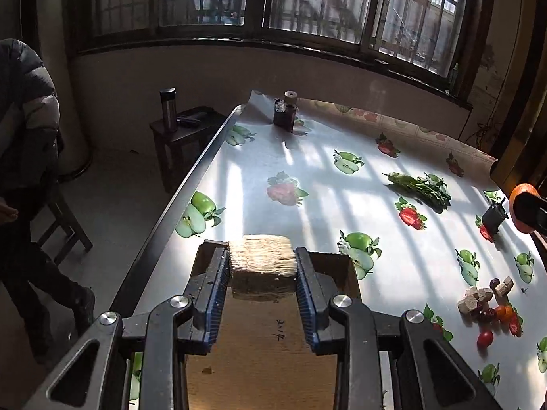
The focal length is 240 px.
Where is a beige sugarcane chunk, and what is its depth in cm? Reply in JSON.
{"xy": [262, 267], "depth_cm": 10.0}
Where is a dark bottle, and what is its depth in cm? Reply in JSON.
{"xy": [286, 112], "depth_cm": 59.0}
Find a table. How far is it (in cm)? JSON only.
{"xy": [302, 169], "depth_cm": 49.9}
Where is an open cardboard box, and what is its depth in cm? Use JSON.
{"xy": [262, 372], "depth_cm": 21.7}
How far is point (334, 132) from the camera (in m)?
0.634
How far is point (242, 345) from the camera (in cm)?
23.9
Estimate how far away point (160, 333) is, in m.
0.060
